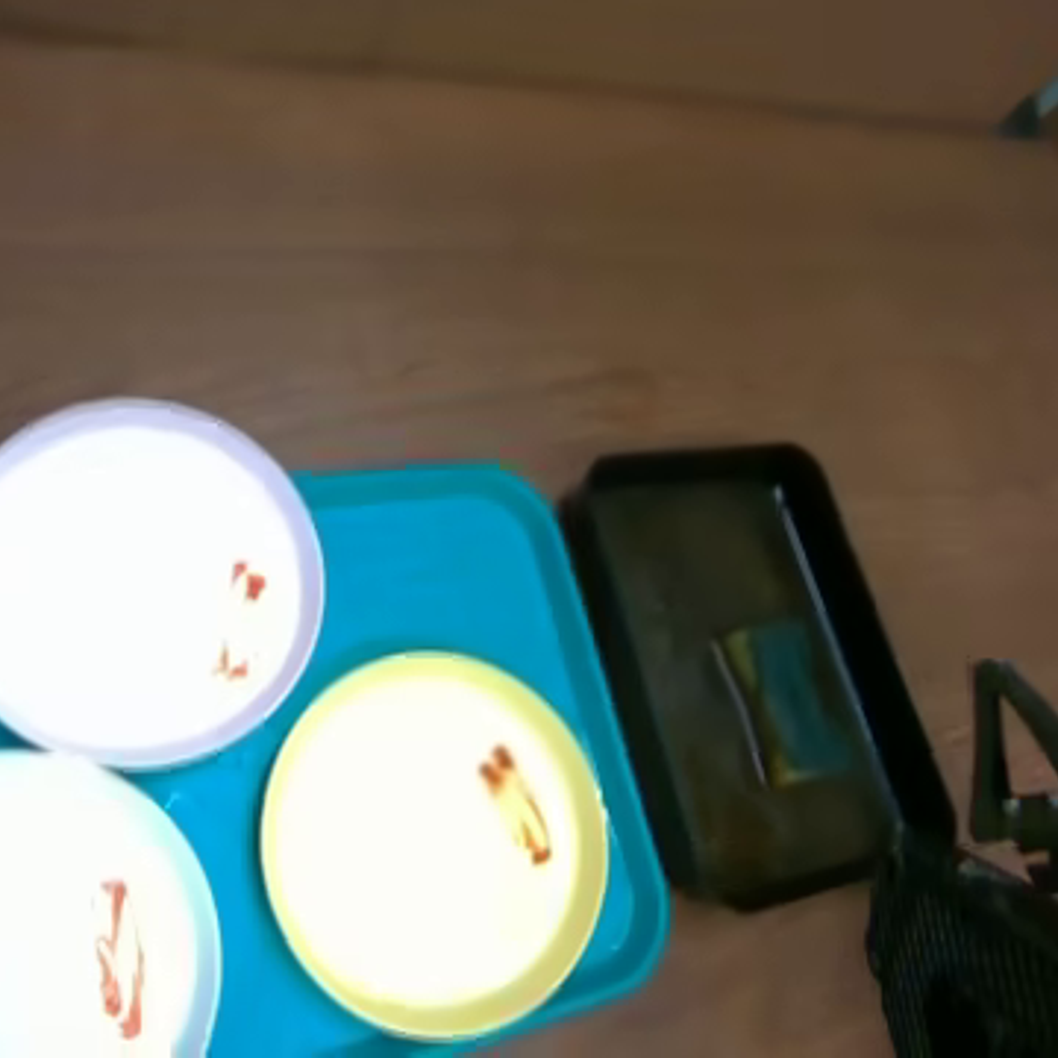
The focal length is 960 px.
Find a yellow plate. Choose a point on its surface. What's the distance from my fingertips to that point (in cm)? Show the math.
Where the fingertips would meet: pixel (400, 870), depth ≈ 9.5 cm
Yellow plate: pixel (436, 824), depth ≈ 50.1 cm
Ahead = object depth - fingertip depth = 50.1 - 9.5 = 40.6 cm
Right of the fingertips ≈ 1.5 cm
Down from the fingertips ≈ 11.9 cm
Total distance = √(ahead² + right² + down²) = √(40.6² + 1.5² + 11.9²) = 42.3 cm
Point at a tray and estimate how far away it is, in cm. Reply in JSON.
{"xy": [448, 559], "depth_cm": 56.8}
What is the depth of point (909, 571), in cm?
69.0
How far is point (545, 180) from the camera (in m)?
0.720
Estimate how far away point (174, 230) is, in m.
0.594
